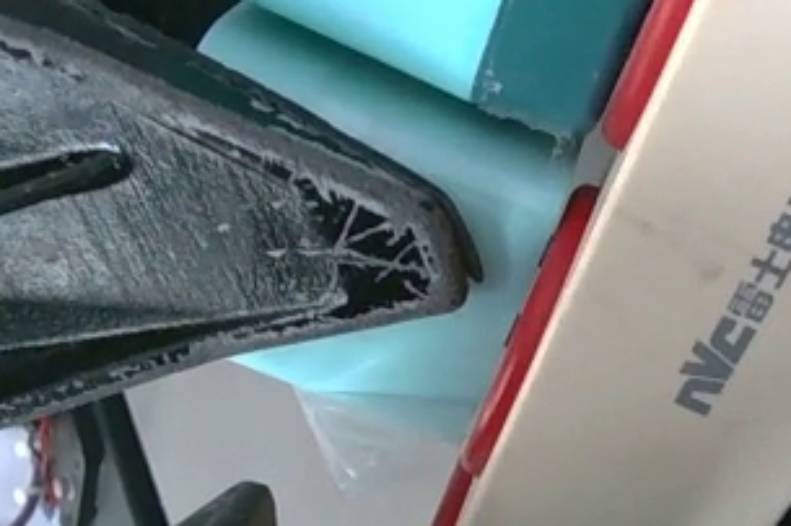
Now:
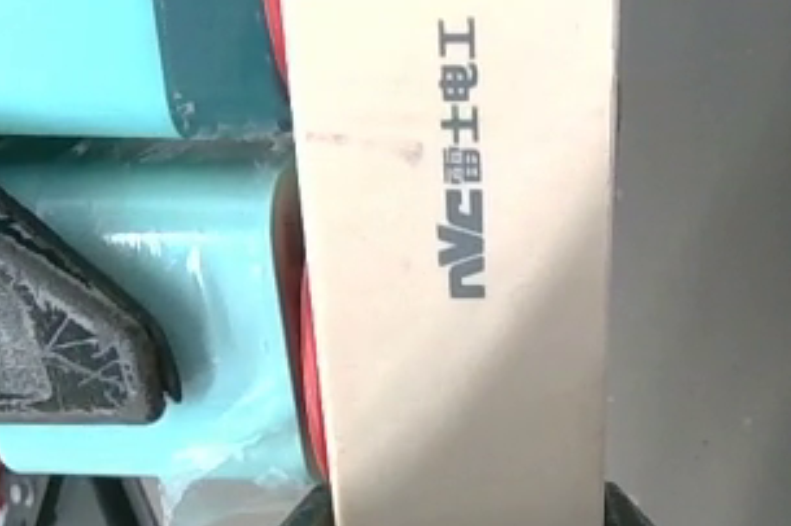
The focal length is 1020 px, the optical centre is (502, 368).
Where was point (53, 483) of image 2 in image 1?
[88, 481]
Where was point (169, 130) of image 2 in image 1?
moved
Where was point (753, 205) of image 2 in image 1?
hidden
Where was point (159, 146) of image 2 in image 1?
moved
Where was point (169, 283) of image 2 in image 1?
moved
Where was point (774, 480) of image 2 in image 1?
out of view
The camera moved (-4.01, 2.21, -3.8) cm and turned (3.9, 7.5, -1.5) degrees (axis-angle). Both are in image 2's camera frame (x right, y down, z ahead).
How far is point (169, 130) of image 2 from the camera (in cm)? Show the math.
In image 1: it moved, so can't triangulate
Depth ≈ 10.2 cm
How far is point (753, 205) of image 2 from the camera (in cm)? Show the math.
In image 1: hidden, so can't triangulate
Depth ≈ 19.2 cm
